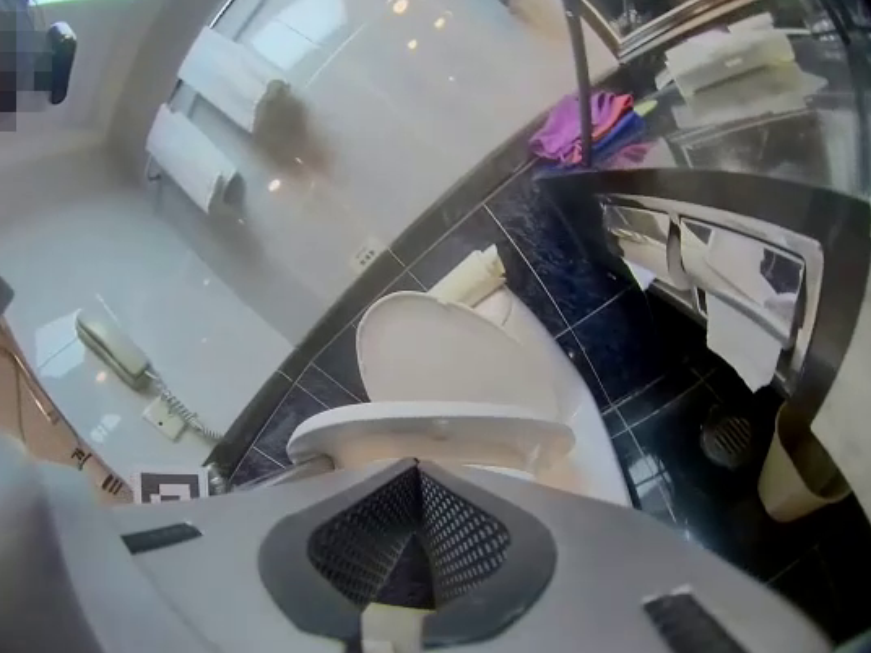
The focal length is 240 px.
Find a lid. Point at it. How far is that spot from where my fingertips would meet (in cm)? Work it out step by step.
Where the fingertips would meet: pixel (402, 450), depth ≈ 10.7 cm
Lid: pixel (424, 346), depth ≈ 45.0 cm
Ahead = object depth - fingertip depth = 45.0 - 10.7 = 34.3 cm
Right of the fingertips ≈ 2.0 cm
Down from the fingertips ≈ -3.2 cm
Straight-line distance = √(ahead² + right² + down²) = √(34.3² + 2.0² + (-3.2)²) = 34.5 cm
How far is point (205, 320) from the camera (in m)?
0.55
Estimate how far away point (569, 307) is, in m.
0.58
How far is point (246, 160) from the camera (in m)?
0.46
